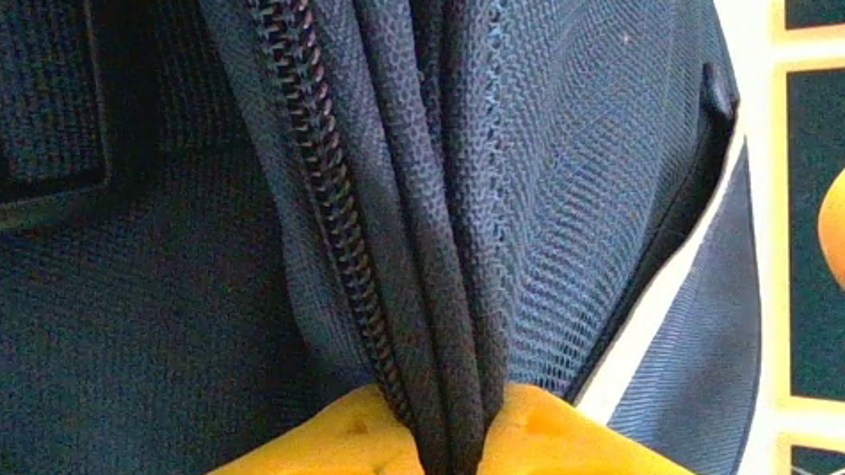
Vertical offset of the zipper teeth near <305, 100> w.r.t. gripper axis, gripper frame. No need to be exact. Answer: up 5 cm
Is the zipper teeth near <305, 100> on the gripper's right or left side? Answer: left
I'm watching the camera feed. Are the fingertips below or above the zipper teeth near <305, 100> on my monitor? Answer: below
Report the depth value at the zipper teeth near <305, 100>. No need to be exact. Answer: 7 cm
